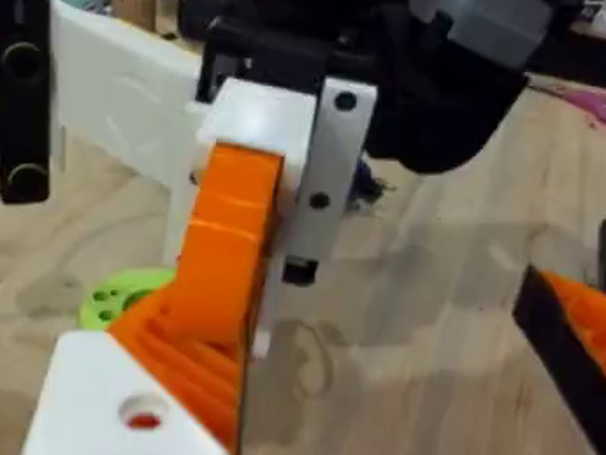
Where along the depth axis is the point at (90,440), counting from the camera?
0.094 m

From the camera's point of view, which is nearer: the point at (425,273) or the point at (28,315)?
the point at (28,315)

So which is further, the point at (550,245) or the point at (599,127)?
the point at (599,127)

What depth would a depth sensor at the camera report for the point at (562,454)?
0.369 m

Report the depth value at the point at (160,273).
0.416 m

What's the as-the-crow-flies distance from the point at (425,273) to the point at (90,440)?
0.420 m

